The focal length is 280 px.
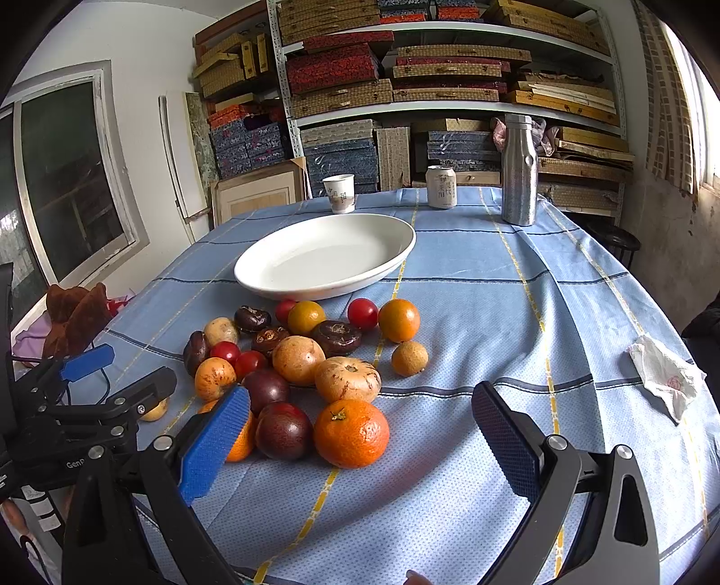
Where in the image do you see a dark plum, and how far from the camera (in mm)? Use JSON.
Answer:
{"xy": [283, 430], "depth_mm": 150}

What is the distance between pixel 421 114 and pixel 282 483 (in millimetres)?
1619

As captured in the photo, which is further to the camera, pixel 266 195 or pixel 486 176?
pixel 266 195

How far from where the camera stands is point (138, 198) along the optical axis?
100.8 cm

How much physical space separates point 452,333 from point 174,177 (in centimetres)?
168.2

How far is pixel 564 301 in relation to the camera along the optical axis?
0.238m

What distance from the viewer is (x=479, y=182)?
122.9 cm

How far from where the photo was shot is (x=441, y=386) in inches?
7.97

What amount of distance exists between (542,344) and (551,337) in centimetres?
1.6

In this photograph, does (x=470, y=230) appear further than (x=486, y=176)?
No

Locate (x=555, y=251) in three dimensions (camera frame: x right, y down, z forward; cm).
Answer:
(30.1, -8.6, 34.8)

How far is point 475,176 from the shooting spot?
1216mm

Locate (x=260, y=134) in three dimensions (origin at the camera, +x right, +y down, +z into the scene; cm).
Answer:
(-60.6, -103.0, 134.1)

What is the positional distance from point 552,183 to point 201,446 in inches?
61.53

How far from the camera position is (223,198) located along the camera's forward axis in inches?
56.57

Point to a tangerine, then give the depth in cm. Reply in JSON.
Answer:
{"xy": [351, 433], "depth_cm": 14.2}

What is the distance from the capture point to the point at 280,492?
140 mm

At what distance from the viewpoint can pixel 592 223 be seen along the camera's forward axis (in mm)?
1073

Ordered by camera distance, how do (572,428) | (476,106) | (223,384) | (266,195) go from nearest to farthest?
1. (572,428)
2. (223,384)
3. (476,106)
4. (266,195)
